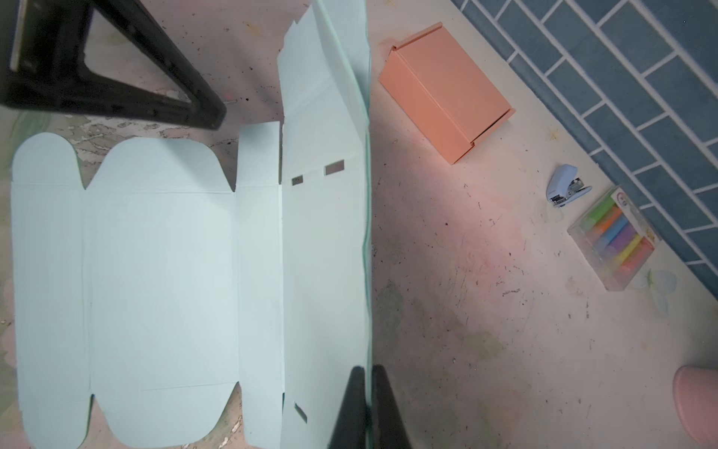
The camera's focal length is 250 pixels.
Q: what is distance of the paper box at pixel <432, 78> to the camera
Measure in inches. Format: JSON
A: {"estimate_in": 12.4}
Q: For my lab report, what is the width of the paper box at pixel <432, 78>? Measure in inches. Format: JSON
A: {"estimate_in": 6.0}
